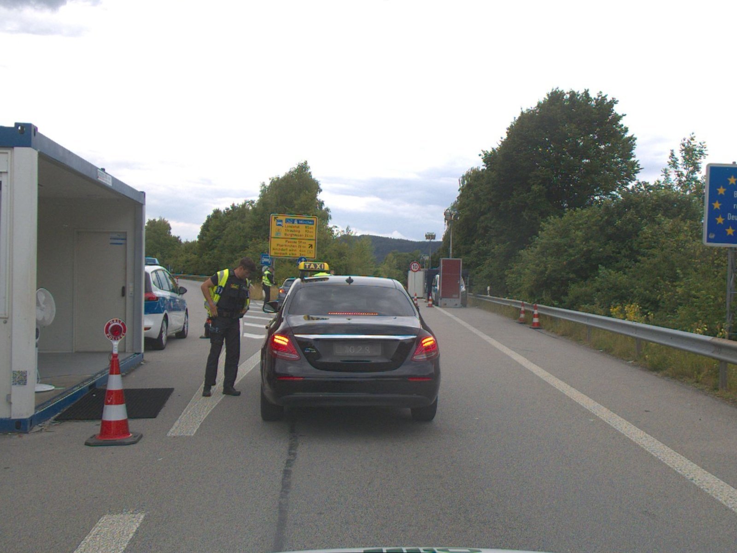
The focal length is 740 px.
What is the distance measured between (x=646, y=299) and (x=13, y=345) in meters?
17.1

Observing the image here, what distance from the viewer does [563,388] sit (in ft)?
34.1

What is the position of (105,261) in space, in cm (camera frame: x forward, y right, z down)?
(1299, -456, -25)

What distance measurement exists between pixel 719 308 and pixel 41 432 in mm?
12627

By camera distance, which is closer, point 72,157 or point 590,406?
point 72,157

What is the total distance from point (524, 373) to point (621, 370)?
1.85 meters

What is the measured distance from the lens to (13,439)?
6.84 meters

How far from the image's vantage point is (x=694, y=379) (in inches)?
457

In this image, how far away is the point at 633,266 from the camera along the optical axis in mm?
23484

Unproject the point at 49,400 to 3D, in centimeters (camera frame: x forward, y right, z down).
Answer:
(806, -342, 127)

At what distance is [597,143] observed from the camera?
144 ft

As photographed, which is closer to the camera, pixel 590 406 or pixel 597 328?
pixel 590 406

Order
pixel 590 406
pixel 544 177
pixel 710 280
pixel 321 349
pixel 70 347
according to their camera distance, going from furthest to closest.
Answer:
pixel 544 177, pixel 710 280, pixel 70 347, pixel 590 406, pixel 321 349

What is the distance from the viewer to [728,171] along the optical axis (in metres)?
14.0

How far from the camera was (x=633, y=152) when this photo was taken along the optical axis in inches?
1650

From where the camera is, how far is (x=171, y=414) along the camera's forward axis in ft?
26.4

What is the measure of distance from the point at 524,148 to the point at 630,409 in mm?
34765

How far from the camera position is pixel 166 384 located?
1035cm

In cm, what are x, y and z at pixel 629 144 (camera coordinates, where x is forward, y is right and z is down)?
(4265, 1512, -723)

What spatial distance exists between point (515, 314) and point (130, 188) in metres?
21.2

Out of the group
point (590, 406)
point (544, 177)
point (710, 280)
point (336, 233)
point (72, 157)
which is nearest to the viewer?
point (72, 157)

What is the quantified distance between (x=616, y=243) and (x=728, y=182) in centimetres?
1090

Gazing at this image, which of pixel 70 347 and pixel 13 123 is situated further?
pixel 70 347
